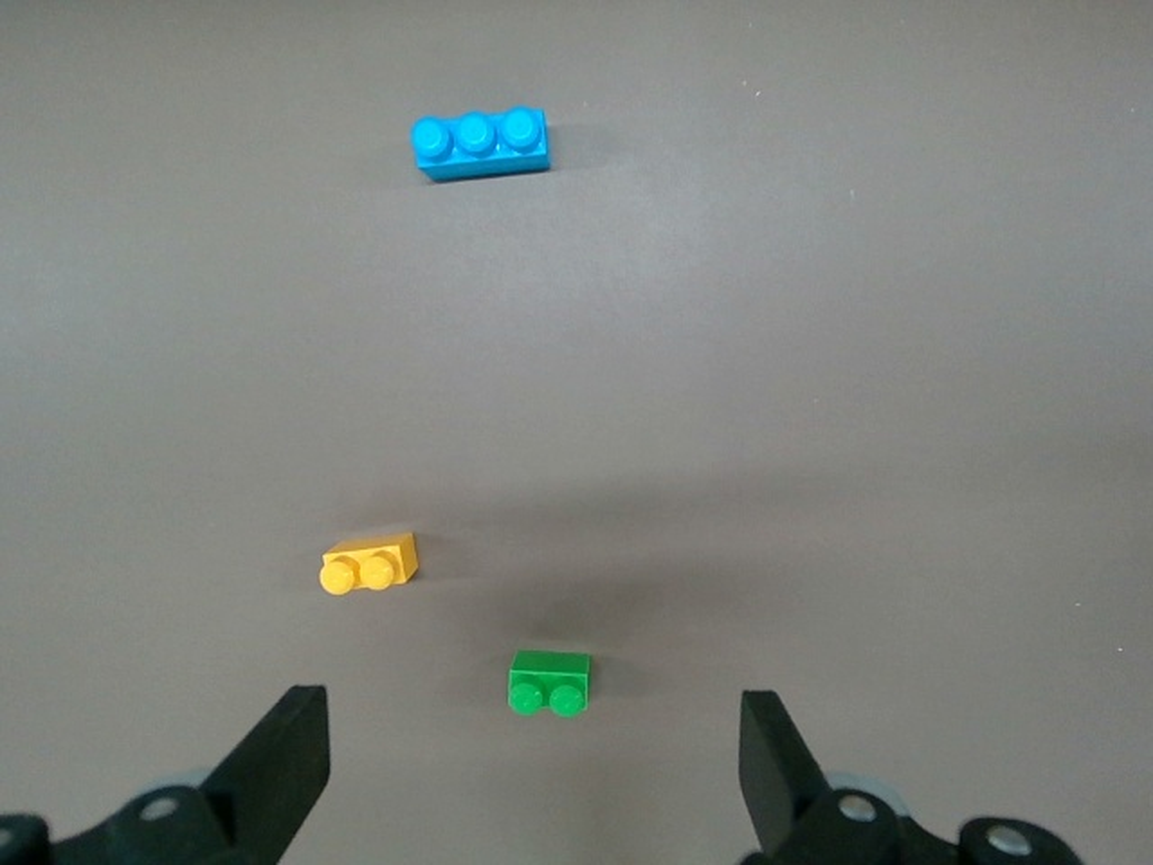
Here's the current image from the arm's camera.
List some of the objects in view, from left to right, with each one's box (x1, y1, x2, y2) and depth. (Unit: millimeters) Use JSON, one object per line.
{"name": "yellow toy brick", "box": [319, 533, 418, 595], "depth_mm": 526}
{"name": "blue toy brick", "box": [411, 108, 551, 182], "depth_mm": 482}
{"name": "green toy brick", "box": [508, 651, 591, 717], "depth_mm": 546}

